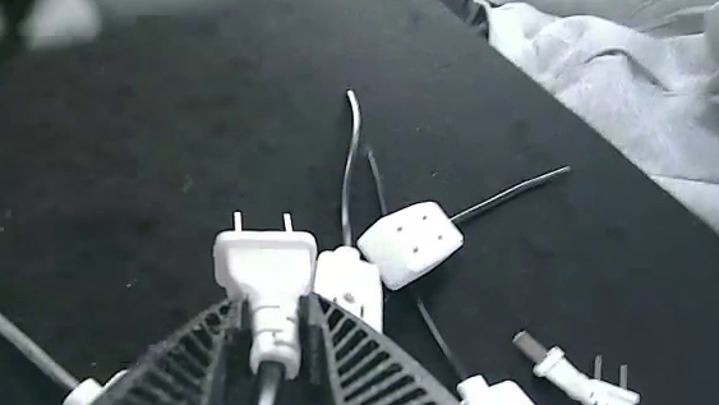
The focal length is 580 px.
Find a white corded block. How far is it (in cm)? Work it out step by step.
Pixel: (413, 239)
Opposite edges: (390, 215), (431, 269)
Size in the image = √((431 − 390)² + (269 − 215)²) = 68 px
True size ≈ 3.0 cm
Depth = focal length × true size ÷ size in the image = 580 × 3.0 ÷ 68 = 25.6 cm
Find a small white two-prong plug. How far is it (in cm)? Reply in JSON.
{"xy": [264, 267], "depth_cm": 13.2}
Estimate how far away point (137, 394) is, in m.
0.092
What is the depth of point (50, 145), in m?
0.244
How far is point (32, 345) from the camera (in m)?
0.198
